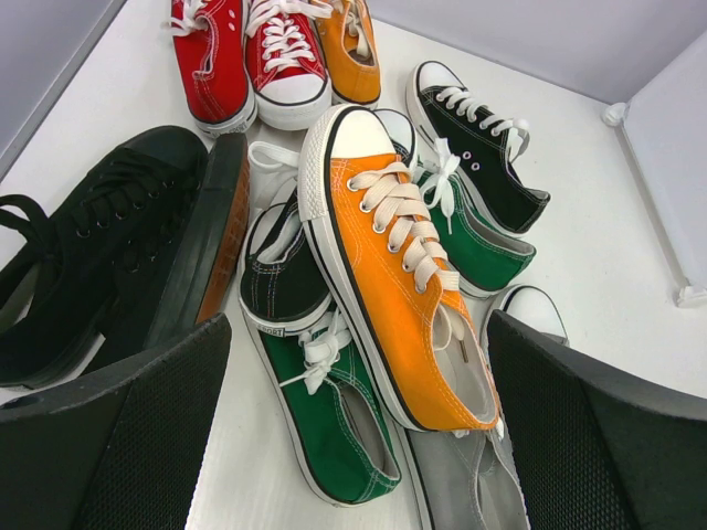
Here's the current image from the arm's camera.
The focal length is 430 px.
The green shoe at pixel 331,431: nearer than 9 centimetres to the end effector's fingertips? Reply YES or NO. NO
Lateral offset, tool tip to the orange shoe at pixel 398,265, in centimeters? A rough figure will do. 3 centimetres to the right
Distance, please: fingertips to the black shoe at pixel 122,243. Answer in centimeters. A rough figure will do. 25 centimetres
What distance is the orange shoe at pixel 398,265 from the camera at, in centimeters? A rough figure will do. 29 centimetres
